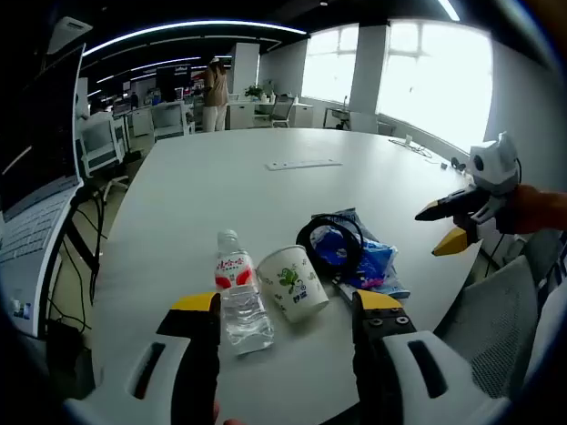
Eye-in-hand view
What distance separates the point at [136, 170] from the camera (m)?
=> Roughly 2.116 meters
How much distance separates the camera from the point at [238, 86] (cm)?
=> Roughly 459.7 centimeters
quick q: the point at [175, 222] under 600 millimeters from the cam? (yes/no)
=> Yes
